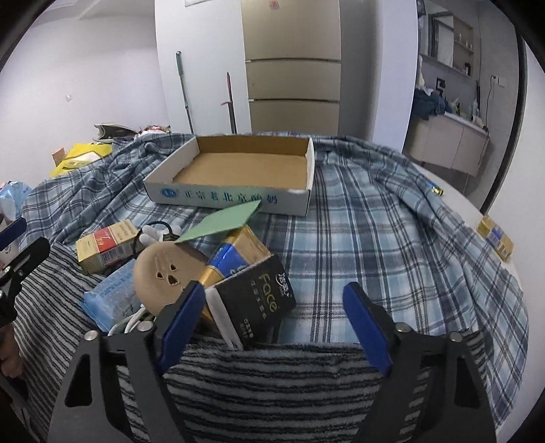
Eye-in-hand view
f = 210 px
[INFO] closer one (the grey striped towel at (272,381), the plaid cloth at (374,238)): grey striped towel
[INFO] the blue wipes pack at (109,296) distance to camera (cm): 12.6
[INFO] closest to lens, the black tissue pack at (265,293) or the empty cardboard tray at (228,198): black tissue pack
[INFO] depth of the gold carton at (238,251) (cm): 15.7
